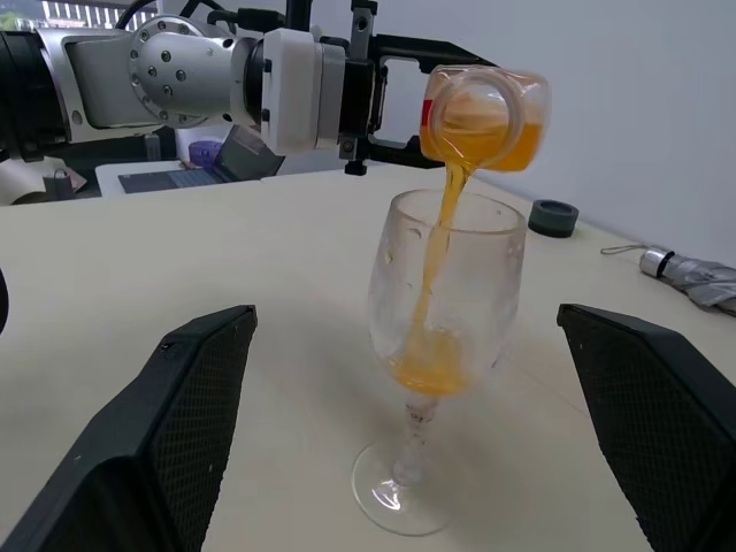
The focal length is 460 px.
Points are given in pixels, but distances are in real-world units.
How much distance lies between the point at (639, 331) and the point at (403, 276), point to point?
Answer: 5 inches
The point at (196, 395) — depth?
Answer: 3 inches
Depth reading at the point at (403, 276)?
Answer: 8 inches
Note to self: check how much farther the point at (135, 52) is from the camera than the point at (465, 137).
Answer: 2 inches
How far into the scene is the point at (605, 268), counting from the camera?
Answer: 22 inches
